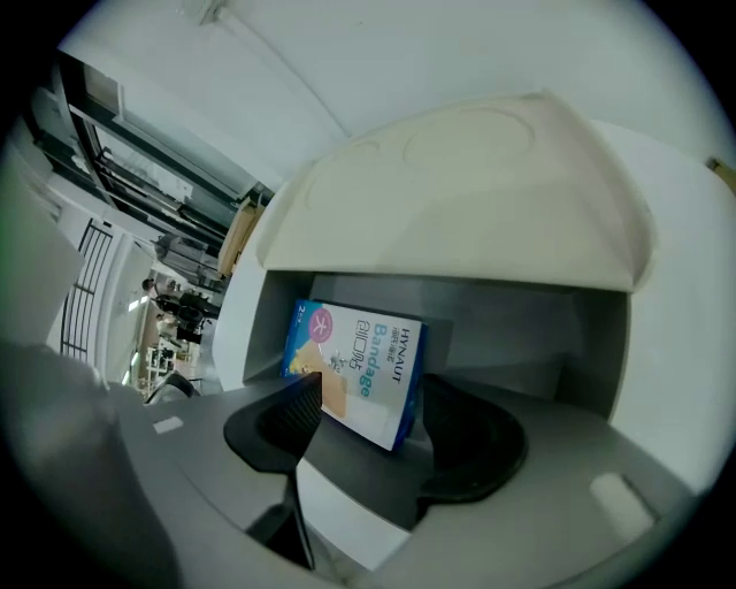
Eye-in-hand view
(1) Estimate depth: the open grey box @ <522, 334>. Use cm. Leave out the unit.
Solution: 6.8
(2) What's the range from the camera to pixel <351, 284>, in cm? Leave out the unit.
Solution: 15.0
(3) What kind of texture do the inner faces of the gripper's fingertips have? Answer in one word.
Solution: Ridged
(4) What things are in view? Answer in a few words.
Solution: Bandage box, grey compartment, cream lid, gripper, people in background
(5) For this image, determine the depth of pixel <368, 201>. Use cm. Leave out the unit.
Solution: 9.6
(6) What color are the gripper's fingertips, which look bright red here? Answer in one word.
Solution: Black
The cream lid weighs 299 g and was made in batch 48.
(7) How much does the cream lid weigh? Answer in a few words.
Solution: 299 g
(8) Does pixel <231, 200> appear closer to the camera than the cream lid @ <460, 196> in this picture?
Solution: nope
